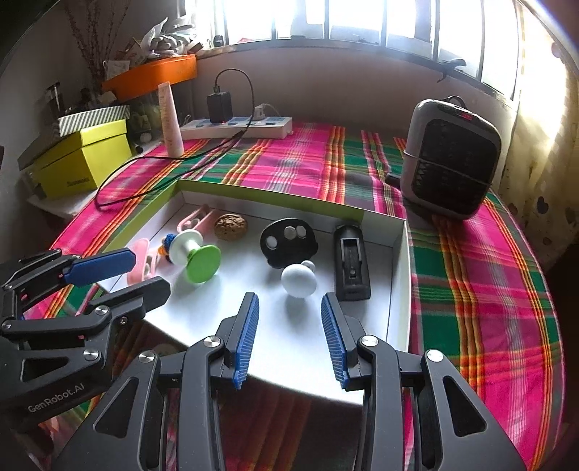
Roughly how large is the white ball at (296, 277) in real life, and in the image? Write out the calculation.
Physical size ≈ 2.5 cm
Opposite edges: (289, 265), (307, 296)
Size in the image = √((307 - 289)² + (296 - 265)²) = 36 px
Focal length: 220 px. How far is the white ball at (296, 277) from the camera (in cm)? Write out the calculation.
Distance = focal length · physical size / size in the image = 220 · 2.5 / 36 = 15.3 cm
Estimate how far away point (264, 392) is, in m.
0.12
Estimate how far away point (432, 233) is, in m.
0.21
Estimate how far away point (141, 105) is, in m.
0.40
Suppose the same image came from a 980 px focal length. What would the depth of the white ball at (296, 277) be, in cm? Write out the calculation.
Distance = focal length · physical size / size in the image = 980 · 2.5 / 36 = 68.1 cm
